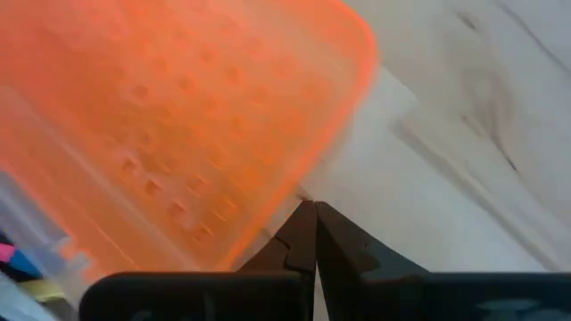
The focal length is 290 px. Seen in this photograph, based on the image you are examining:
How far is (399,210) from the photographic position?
0.133 metres

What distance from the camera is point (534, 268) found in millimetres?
123

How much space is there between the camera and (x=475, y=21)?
0.140 meters

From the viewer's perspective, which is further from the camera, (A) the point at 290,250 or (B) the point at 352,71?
(B) the point at 352,71

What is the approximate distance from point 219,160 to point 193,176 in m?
0.016

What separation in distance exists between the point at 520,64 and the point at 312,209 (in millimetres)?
125

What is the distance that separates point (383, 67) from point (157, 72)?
0.380 ft

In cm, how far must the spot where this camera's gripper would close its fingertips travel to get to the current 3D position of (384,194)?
4.3

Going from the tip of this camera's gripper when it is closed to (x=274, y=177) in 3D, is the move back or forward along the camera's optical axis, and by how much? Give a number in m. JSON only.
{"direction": "forward", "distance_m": 0.031}

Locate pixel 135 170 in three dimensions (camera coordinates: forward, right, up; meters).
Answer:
(0.148, -0.077, -0.004)

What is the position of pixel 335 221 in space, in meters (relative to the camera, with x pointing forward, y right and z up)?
(0.087, 0.015, -0.017)

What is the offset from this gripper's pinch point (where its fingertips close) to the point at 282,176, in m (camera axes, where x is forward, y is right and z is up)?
(0.031, -0.013, 0.012)

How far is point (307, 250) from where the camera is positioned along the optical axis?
0.068 m

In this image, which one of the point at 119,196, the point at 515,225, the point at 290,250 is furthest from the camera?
the point at 119,196

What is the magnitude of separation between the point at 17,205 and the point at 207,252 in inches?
4.28

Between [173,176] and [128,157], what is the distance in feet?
0.090

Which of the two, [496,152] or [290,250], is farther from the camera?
[496,152]

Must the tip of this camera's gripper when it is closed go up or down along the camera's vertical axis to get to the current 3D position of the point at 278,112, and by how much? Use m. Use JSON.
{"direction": "up", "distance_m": 0.044}

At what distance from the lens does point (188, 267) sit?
0.454ft

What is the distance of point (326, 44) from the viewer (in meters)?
0.145

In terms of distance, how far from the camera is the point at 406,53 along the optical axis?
0.465 feet

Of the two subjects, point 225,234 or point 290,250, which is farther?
point 225,234

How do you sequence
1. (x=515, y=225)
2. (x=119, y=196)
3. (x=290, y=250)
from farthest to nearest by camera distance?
(x=119, y=196)
(x=515, y=225)
(x=290, y=250)

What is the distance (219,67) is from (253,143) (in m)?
0.044

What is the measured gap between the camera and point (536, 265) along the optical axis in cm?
12.3

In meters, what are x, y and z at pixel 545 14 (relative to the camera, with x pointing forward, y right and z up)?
(0.138, 0.124, 0.071)

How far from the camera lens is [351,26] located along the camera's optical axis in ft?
0.478
